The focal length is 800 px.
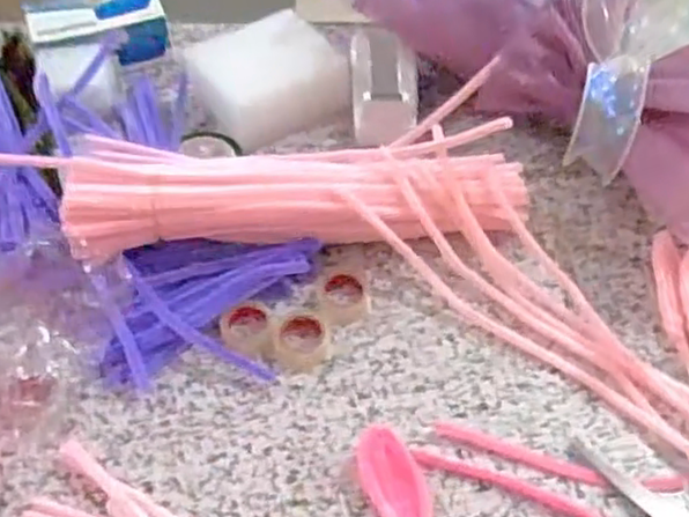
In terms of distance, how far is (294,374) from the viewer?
50.1cm

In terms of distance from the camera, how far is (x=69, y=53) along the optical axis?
0.633 metres

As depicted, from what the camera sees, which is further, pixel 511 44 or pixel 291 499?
pixel 511 44

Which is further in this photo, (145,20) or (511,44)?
(145,20)

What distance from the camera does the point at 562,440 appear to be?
1.542ft

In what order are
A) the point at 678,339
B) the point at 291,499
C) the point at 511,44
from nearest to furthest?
the point at 291,499, the point at 678,339, the point at 511,44

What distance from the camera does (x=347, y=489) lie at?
1.488 ft

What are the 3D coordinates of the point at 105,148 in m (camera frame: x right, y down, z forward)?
(-0.159, -0.074, 0.554)

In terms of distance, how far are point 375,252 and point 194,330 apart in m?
0.134

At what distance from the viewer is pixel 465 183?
0.543 meters

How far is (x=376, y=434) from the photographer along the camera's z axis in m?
0.453

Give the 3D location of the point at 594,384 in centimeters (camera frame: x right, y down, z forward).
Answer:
(15.7, 7.9, 49.1)

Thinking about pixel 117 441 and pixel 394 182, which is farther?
pixel 394 182

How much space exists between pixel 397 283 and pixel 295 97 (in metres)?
0.177

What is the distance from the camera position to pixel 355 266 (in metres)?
0.555

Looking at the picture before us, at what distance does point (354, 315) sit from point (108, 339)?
0.153 metres

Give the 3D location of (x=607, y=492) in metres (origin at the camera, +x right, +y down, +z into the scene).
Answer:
(0.150, 0.133, 0.446)

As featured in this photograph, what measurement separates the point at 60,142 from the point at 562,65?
1.163ft

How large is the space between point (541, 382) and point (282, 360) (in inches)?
6.40

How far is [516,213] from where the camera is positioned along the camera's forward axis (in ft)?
1.749

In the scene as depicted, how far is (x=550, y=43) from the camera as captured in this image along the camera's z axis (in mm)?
573

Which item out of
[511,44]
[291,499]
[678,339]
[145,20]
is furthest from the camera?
[145,20]

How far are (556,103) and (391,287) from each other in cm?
18.5
